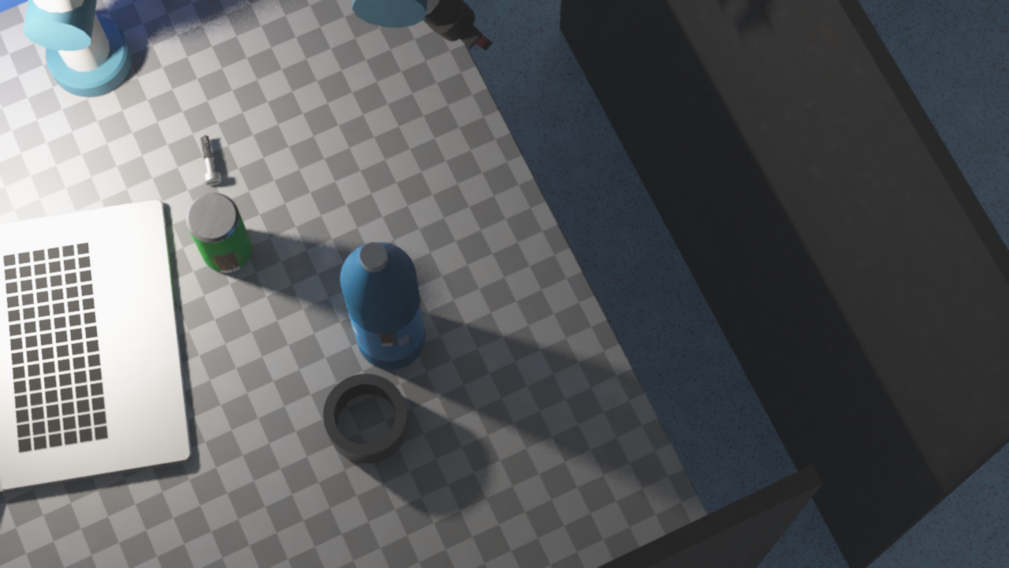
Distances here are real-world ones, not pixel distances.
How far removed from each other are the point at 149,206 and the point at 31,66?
27.1 cm

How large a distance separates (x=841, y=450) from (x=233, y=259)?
1023 mm

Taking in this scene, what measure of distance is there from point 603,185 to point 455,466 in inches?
43.15

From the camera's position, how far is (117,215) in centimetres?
229.0

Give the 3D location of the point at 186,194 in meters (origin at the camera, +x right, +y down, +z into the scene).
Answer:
(-0.417, -0.117, 2.312)

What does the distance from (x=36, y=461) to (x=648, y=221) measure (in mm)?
1329

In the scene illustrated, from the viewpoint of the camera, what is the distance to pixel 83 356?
2228 mm

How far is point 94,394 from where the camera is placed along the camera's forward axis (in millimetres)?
2213

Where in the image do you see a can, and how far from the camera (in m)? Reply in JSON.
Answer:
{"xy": [219, 232], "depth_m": 2.165}

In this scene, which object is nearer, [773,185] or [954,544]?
[773,185]

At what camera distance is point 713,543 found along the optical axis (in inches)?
66.22

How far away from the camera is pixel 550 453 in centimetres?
219.9

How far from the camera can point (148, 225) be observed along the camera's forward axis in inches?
90.00

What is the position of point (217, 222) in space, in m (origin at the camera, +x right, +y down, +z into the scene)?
(-0.354, -0.076, 2.169)

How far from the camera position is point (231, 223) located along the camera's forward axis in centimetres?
216.9

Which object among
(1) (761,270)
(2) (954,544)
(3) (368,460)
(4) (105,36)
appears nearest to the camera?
(3) (368,460)

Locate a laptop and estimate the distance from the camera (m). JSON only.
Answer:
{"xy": [89, 348], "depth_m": 2.232}

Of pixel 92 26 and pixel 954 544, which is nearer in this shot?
pixel 92 26

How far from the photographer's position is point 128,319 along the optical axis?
224.5cm
